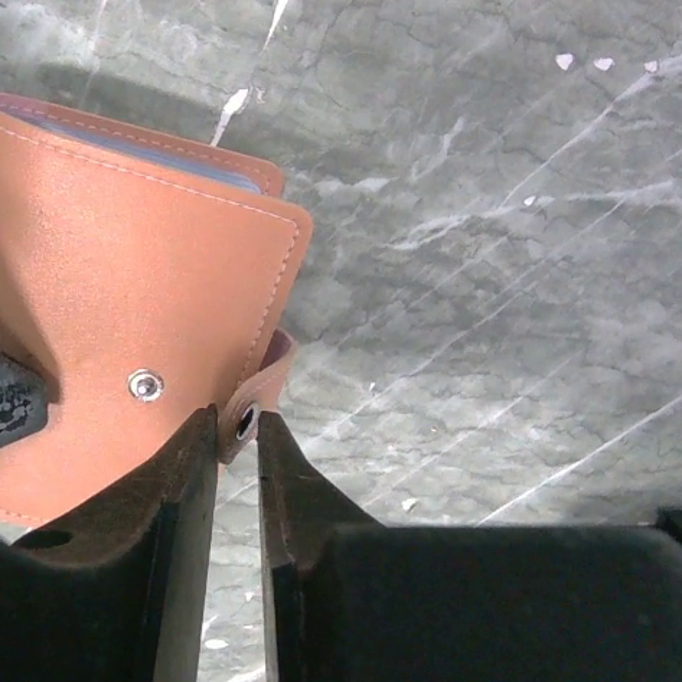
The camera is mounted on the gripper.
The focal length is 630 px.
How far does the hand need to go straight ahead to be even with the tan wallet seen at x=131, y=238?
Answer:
Something like 23 millimetres.
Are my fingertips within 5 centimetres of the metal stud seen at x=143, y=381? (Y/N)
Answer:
Y
